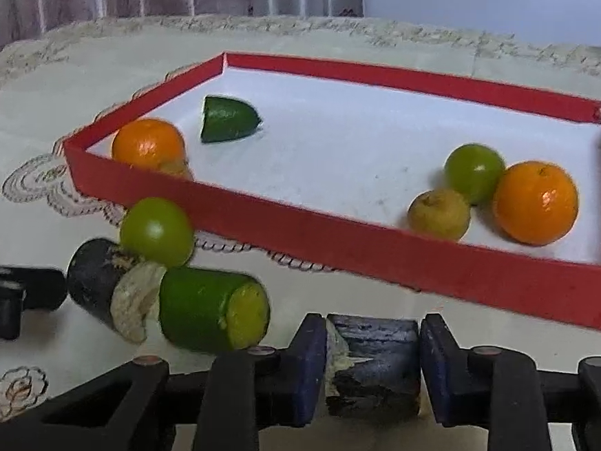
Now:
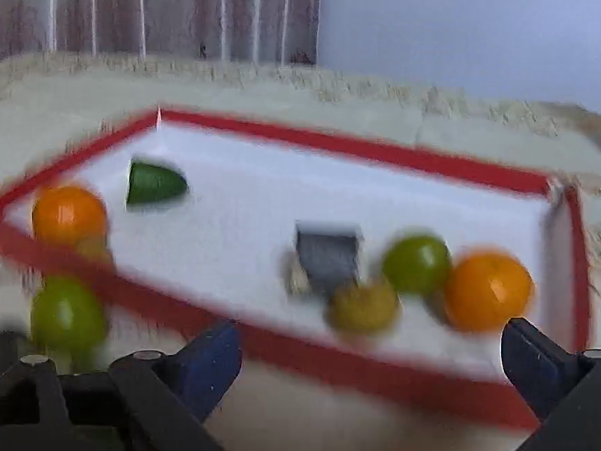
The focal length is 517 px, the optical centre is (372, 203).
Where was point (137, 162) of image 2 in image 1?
[211, 96]
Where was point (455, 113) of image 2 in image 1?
[506, 55]
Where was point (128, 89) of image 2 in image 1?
[186, 44]
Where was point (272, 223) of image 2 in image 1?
[342, 146]
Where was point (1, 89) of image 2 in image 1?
[58, 53]
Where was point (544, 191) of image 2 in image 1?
[596, 117]
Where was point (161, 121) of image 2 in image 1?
[227, 65]
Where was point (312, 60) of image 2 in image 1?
[360, 14]
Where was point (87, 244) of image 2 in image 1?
[168, 167]
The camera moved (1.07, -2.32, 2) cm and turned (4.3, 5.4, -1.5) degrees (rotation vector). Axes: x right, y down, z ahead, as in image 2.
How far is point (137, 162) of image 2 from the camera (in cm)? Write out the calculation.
Same point in image 1: (211, 96)
Lens distortion: too large to triangulate
Estimated depth ≈ 29.8 cm
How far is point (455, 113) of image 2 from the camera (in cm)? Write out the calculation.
Same point in image 1: (506, 55)
Lens distortion: too large to triangulate
Estimated depth ≈ 55.3 cm
